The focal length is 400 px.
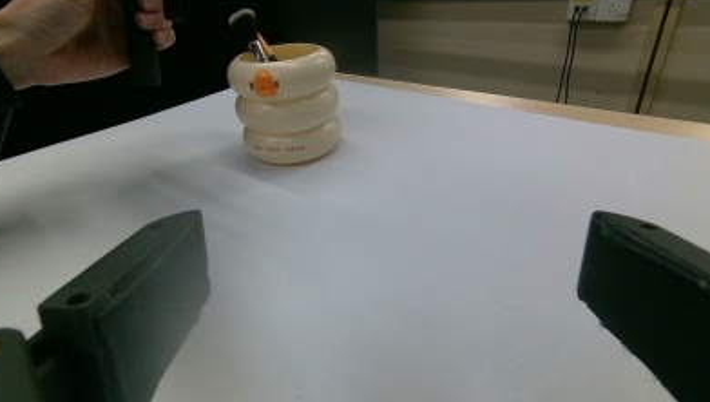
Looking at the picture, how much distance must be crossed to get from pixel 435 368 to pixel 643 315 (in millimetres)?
133

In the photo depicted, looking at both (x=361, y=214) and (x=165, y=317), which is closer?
(x=165, y=317)

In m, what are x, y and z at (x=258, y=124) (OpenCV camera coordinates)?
(-0.090, -0.071, 0.365)

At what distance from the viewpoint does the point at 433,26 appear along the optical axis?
159.7cm

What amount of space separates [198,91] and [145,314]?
3.347ft

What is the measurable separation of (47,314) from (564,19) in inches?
62.19

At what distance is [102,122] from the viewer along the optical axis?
835 millimetres

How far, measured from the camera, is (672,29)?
116.5cm

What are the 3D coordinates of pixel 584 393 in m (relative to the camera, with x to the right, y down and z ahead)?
(0.100, 0.085, 0.171)

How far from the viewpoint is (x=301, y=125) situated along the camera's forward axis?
0.364 metres

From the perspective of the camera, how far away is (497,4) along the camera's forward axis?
55.67 inches

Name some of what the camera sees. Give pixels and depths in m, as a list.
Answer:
- makeup brush [247,29]: 0.373 m

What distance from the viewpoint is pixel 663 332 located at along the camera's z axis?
68mm

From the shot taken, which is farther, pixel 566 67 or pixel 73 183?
pixel 566 67

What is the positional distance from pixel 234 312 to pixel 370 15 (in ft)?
4.650

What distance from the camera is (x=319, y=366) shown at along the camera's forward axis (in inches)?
7.73

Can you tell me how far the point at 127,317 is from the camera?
0.062m

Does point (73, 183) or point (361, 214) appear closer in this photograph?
point (361, 214)
